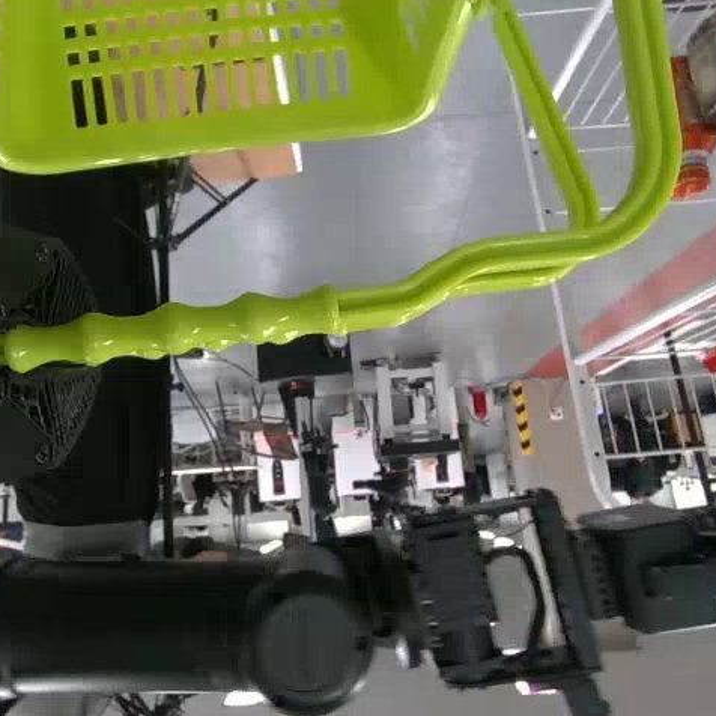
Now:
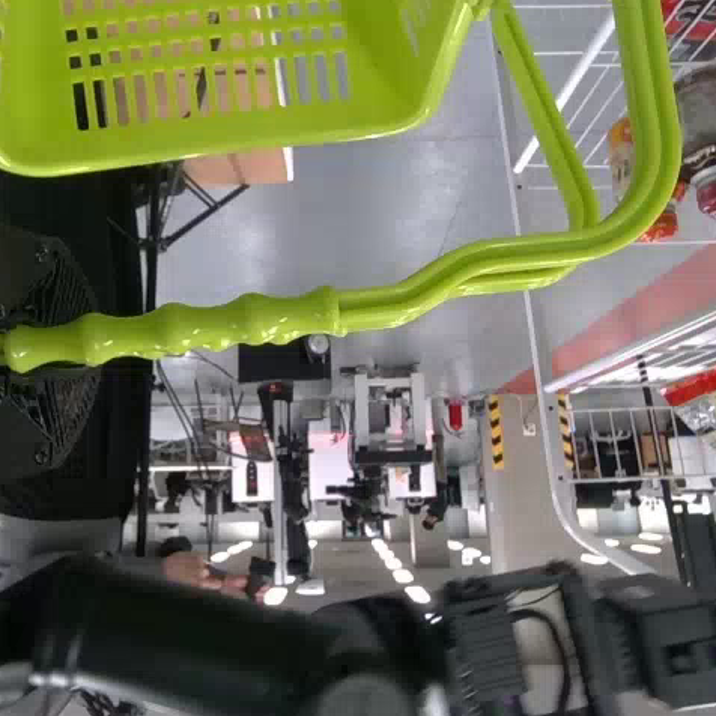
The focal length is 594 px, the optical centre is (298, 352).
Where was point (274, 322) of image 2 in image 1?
moved
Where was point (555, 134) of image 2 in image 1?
moved
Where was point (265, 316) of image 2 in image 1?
moved
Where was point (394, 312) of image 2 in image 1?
moved
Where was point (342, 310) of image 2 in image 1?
moved
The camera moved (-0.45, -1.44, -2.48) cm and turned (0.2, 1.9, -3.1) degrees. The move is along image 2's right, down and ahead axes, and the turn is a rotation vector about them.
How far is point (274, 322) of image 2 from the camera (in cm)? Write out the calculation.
Match in image 1: it moved, so can't triangulate
Depth by eye ~ 16.9 cm
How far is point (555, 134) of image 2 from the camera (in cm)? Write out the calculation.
Match in image 1: it moved, so can't triangulate
Depth by eye ~ 22.8 cm
